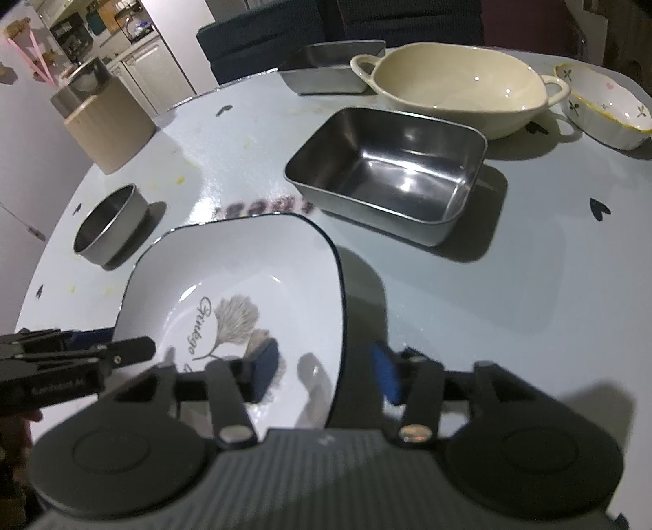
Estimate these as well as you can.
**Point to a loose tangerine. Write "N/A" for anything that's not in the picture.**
N/A

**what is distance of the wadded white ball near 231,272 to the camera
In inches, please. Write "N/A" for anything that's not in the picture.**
N/A

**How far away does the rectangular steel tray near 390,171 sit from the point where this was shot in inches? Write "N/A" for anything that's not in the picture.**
10.3 in

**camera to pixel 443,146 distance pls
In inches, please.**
9.2 in

